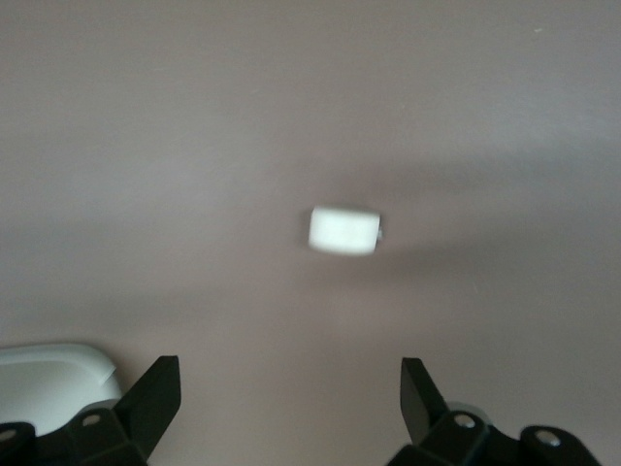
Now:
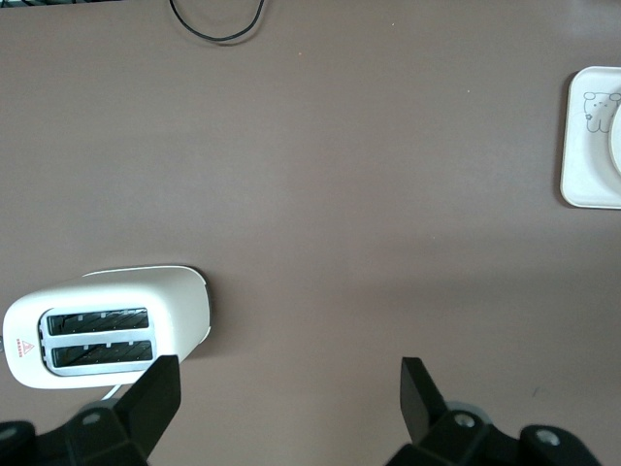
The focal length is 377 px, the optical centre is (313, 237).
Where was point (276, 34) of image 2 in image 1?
out of view
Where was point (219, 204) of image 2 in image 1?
[123, 246]
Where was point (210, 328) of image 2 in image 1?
hidden
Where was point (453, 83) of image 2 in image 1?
[512, 17]
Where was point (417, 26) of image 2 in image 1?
out of view
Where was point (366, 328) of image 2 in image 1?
[369, 425]
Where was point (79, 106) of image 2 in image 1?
out of view
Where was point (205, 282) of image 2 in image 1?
[113, 366]
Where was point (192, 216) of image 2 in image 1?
[83, 266]
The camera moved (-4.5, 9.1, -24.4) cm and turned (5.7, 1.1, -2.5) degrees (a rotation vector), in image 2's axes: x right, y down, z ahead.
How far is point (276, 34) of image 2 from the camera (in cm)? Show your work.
Match in image 1: out of view, so can't triangulate
Depth ≈ 59.6 cm
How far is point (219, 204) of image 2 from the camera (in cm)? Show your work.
Match in image 1: (123, 246)
Lens distortion: small
With the camera's turn undone = (123, 246) rotated by (-5.7, -1.1, 2.5) degrees = (112, 275)
Shift in x = 112 − 219 = -107 px
Pixels from centre = 112 − 313 = -201 px
Depth = (focal length × move right − pixels from centre × move ahead) / shift = (377 × (-4.5) − (-201) × (-24.4)) / (-107) = (-1696.5 − 4904.4) / (-107) = -6600.9 / (-107) = 61.7 cm
